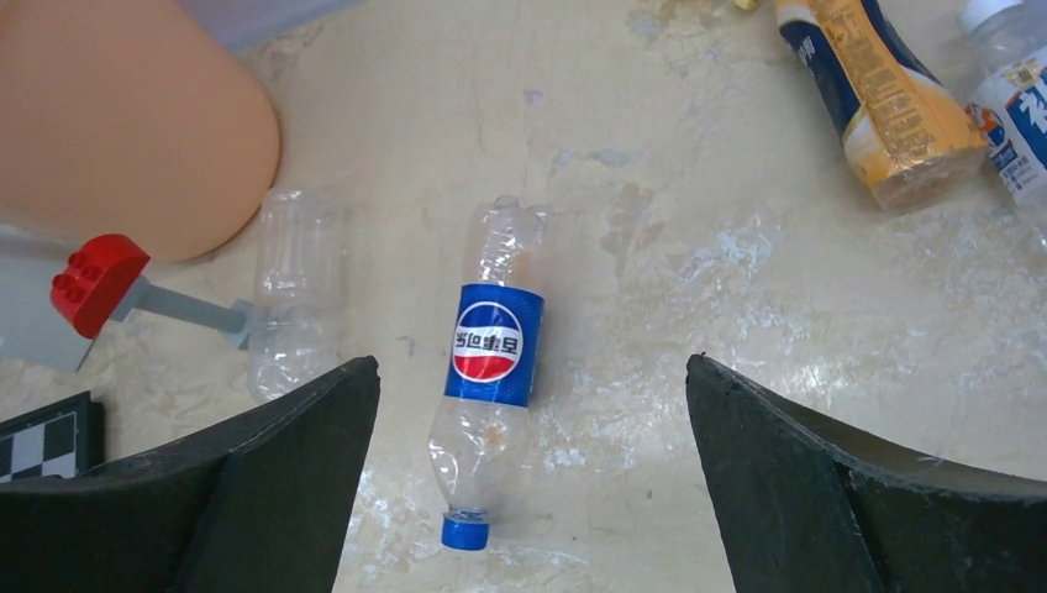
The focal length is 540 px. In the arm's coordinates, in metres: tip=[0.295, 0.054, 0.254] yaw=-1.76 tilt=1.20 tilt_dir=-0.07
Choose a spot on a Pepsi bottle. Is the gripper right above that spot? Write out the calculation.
Pepsi bottle: pixel (478, 437)
Going straight down, the gripper lands at: (630, 465)
Error right in the picture ≈ -0.088 m
Error up in the picture ≈ 0.014 m
Picture right, in the arm's axes = (cos(yaw), sin(yaw)) = (cos(-1.76), sin(-1.76)) = (-0.188, -0.982)
Picture up, in the arm's axes = (-sin(yaw), cos(yaw)) = (0.982, -0.188)
Move = error right * picture right + error up * picture up = -0.088 * (-0.188, -0.982) + 0.014 * (0.982, -0.188) = (0.030, 0.084) m
New position = tip + move = (0.295, 0.054) + (0.030, 0.084) = (0.325, 0.138) m
Length of the move = sqrt(0.030^2 + 0.084^2) = 0.089 m
Lined up (within 0.02 m)? 0.089 >= 0.02, so no
